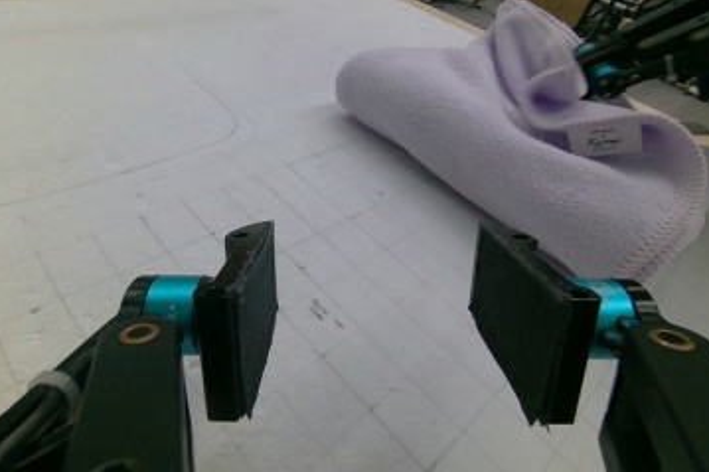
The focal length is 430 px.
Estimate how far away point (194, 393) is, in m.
0.123
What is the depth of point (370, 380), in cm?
14.6
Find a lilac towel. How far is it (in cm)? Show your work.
Position in the image: (480, 107)
Opposite edges: (429, 49), (690, 237)
Size in the image = √((690 − 429)² + (237 − 49)²) = 322 px
Real size ≈ 16.6 cm
Depth = focal length × real size / size in the image = 430 × 16.6 / 322 = 22.2 cm
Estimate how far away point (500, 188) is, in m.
0.206
